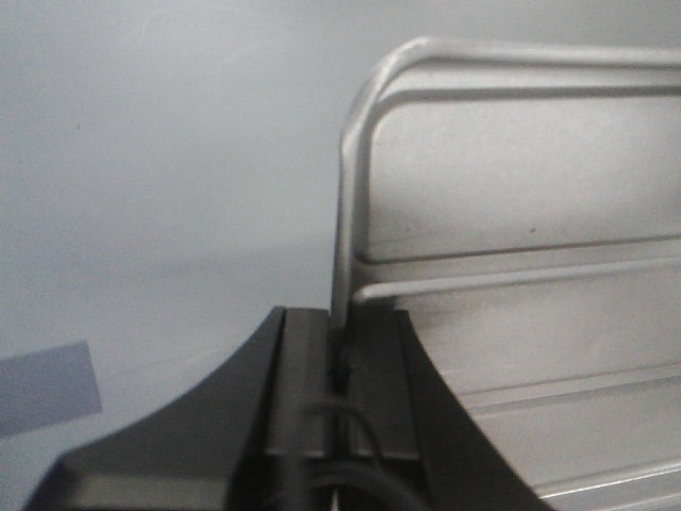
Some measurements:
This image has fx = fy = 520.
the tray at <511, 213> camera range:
14.4 cm.
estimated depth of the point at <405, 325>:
11.2 cm.
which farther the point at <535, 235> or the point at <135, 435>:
The point at <535, 235>.
